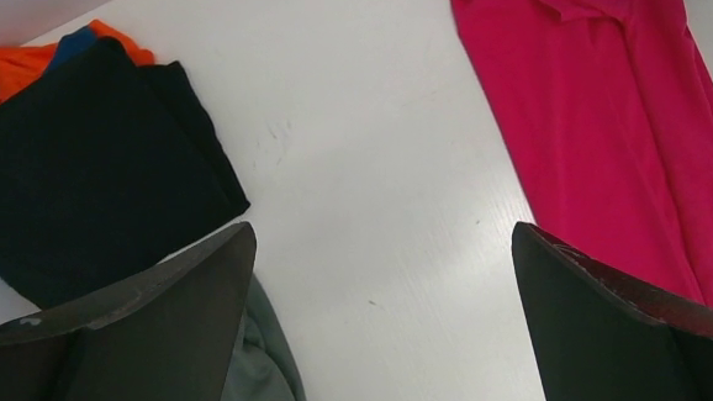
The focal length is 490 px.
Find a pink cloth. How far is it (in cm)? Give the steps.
Location: (634, 169)
Edges: (506, 145), (700, 56)
Span in pixels = √((700 − 506)² + (145 − 56)²) = 213 px
True span ≈ 20.6 cm
Depth = focal length × true span / span in pixels = 490 × 20.6 / 213 = 47.4 cm
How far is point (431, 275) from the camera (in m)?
0.49
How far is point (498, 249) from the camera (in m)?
0.48
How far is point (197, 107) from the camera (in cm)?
51.5
